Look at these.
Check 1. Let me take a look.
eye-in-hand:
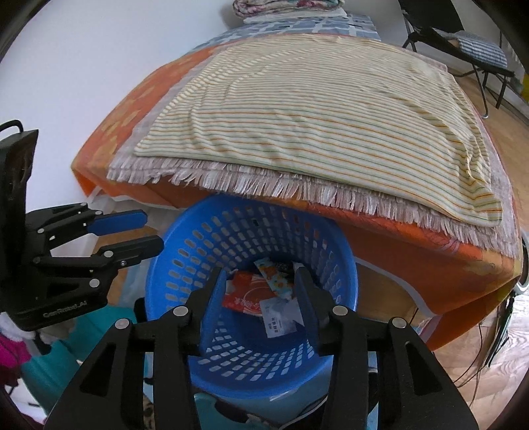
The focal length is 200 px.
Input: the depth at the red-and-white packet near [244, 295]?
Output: 37.4 cm
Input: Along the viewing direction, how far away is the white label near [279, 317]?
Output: 35.2 cm
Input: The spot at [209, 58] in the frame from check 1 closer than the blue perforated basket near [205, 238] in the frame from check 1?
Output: No
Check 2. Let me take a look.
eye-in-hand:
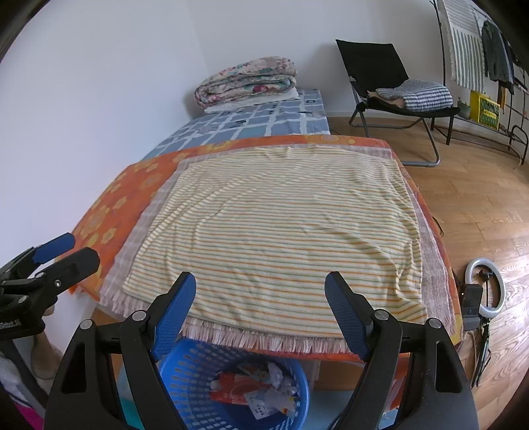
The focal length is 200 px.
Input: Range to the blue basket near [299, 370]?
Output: 22.6 cm
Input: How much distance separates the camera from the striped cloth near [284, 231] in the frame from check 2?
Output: 34.1 cm
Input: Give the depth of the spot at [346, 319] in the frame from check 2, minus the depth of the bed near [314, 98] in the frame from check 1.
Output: -13.9 cm
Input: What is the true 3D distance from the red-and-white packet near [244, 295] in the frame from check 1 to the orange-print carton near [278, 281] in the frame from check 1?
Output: 7.0 cm
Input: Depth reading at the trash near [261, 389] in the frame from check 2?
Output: 34.5 cm
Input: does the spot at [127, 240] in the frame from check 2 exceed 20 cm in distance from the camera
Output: Yes
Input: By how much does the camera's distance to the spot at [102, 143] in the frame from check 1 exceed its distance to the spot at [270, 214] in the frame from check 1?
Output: 12.8 cm
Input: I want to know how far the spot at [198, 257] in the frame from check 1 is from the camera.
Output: 31.1 cm
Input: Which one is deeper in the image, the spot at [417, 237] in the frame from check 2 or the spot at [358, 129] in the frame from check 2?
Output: The spot at [358, 129] in the frame from check 2
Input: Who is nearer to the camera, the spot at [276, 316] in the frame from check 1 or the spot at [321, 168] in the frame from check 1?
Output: The spot at [321, 168] in the frame from check 1
